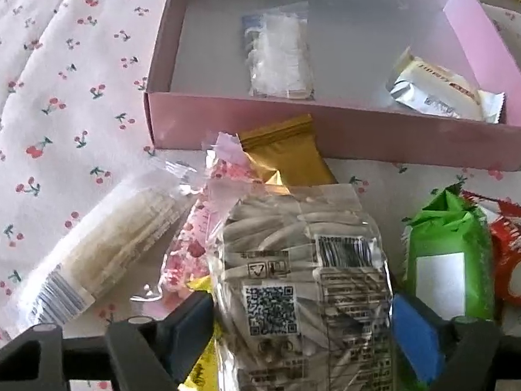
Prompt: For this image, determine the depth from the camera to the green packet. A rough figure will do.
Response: 18 cm

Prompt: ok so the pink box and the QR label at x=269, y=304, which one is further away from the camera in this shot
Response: the pink box

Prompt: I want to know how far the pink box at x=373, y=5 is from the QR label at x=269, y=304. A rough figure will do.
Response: 31 cm

